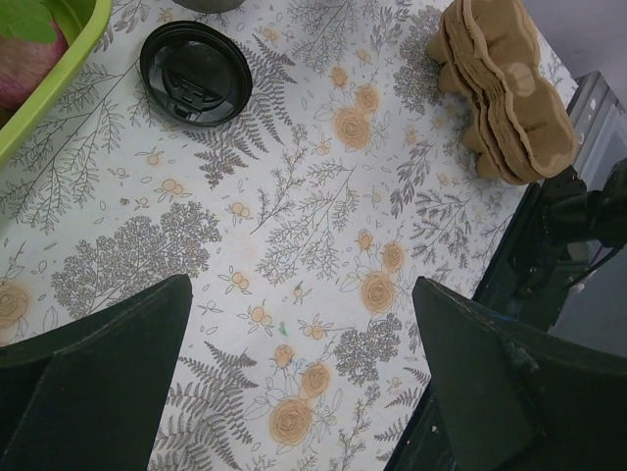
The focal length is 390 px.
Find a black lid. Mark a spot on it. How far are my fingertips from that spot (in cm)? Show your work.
Where the fingertips would meet: at (302, 285), depth ~ 14.9 cm
Black lid: at (194, 69), depth ~ 33.2 cm
Forward = object depth - fingertip depth = 33.2 - 14.9 = 18.3 cm
Right of the fingertips ~ -9.5 cm
Down from the fingertips ~ -16.5 cm
Distance = sqrt(forward**2 + right**2 + down**2) = sqrt(18.3**2 + (-9.5)**2 + (-16.5)**2) = 26.4 cm
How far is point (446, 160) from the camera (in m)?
0.454
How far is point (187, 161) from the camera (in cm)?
32.6
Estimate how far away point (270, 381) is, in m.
0.334
